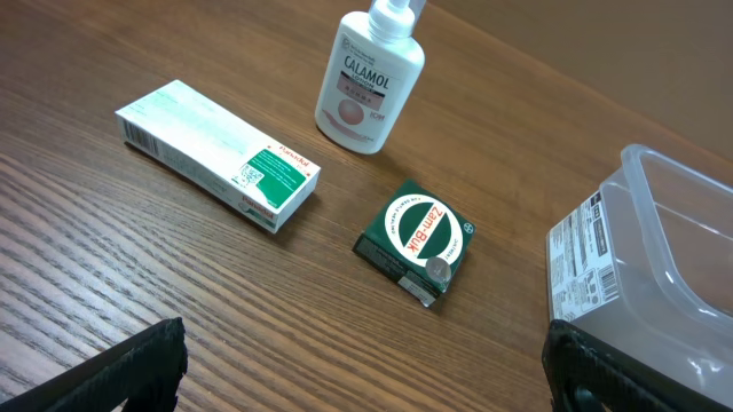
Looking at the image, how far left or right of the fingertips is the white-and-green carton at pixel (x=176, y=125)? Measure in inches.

left: 4.7

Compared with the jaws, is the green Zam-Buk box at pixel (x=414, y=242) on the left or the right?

right

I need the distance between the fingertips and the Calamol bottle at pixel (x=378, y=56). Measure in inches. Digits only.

7.6

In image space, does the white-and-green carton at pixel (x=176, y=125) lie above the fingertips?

yes

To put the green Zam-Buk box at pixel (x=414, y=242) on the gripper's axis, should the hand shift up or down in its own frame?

down

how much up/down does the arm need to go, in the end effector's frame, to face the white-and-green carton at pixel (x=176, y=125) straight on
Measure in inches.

up: 0.6

